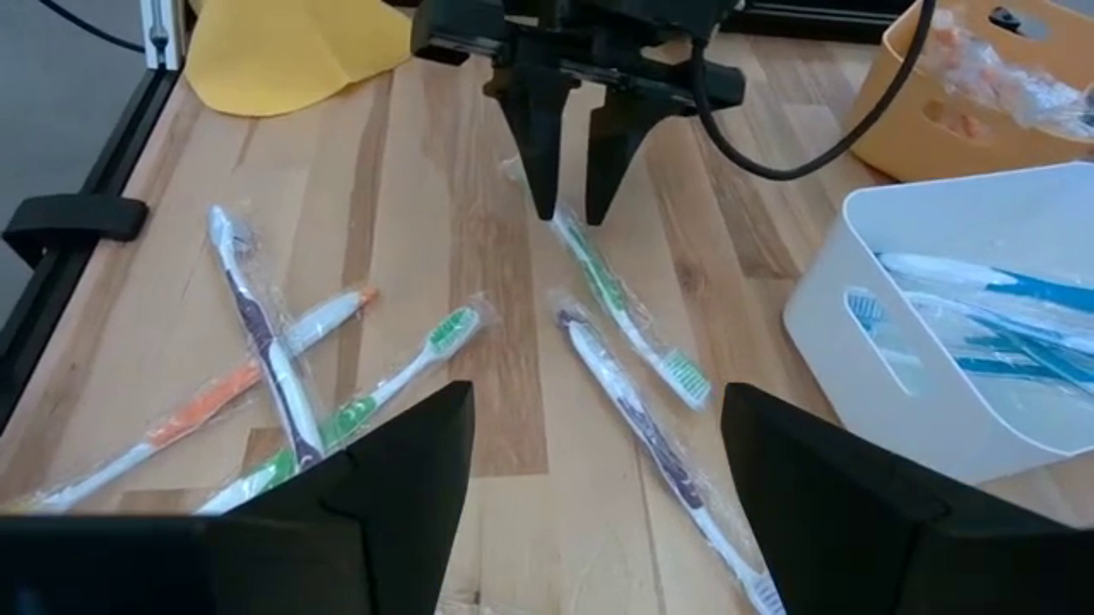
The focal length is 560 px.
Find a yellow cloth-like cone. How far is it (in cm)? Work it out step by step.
Position in the image: (279, 50)
Edge pixels: (187, 58), (405, 58)
Apparent size = 405 - 187 = 218 px
Actual size ≈ 14.5 cm
Distance from the camera = focal length × actual size / apparent size = 560 × 14.5 / 218 = 37.2 cm
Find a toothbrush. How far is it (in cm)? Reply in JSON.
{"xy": [590, 347], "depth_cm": 28.9}
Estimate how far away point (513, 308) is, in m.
0.304
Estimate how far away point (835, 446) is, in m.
0.077
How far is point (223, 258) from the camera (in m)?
0.282
